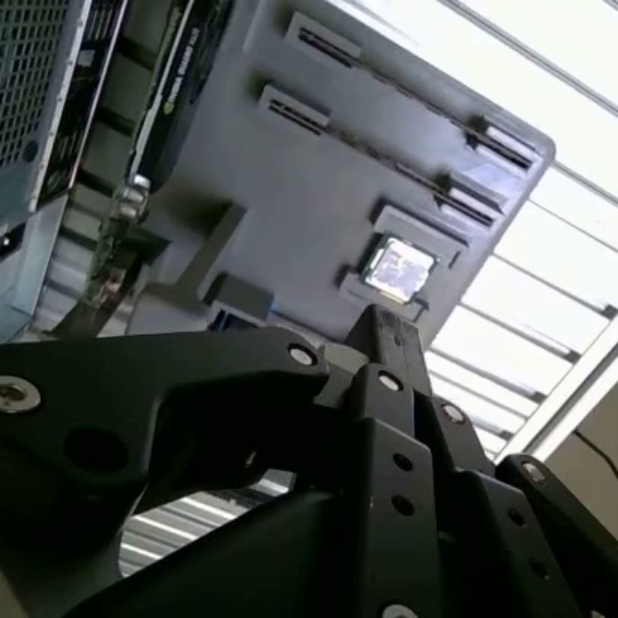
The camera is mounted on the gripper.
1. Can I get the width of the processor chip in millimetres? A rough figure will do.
Roughly 36 millimetres
